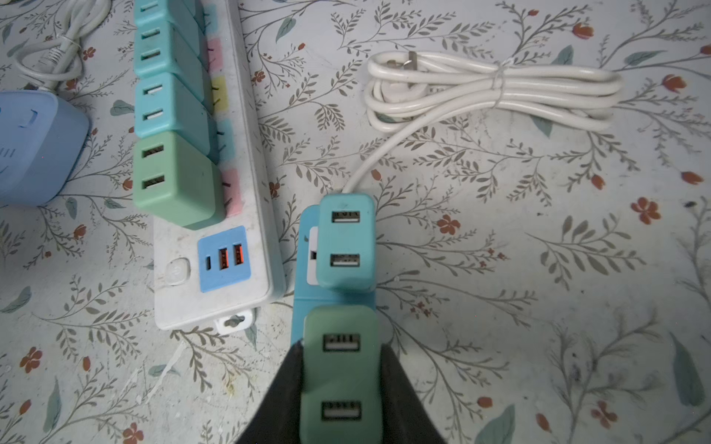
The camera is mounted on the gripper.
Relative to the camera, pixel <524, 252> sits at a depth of 169 millimetres.
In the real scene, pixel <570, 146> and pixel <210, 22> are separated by 314 millimetres, point to point.
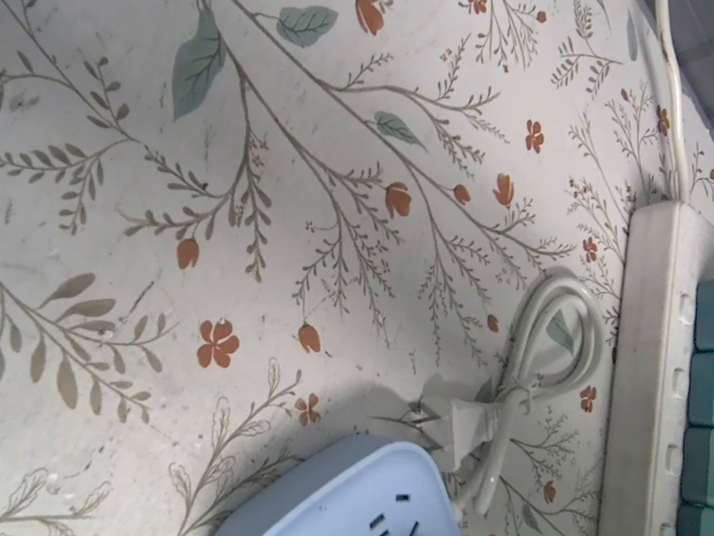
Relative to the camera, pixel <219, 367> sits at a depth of 196 millimetres.
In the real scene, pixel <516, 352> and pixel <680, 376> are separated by 117 millimetres, point to point.
